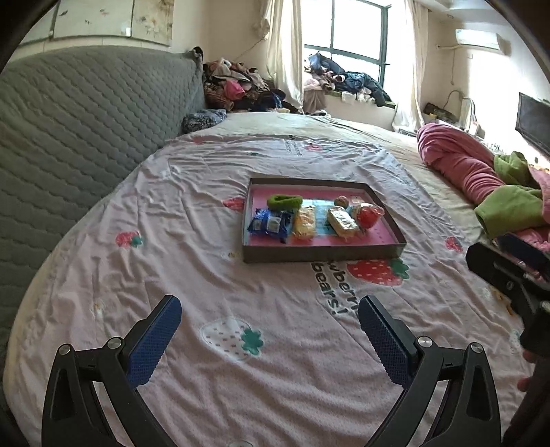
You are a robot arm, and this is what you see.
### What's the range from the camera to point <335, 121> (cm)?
approximately 132.2 centimeters

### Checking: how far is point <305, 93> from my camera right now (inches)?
approximately 83.6 inches

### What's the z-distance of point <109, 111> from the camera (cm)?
approximately 47.1 centimeters

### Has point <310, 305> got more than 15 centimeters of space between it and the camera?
yes

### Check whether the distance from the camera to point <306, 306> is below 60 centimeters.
yes

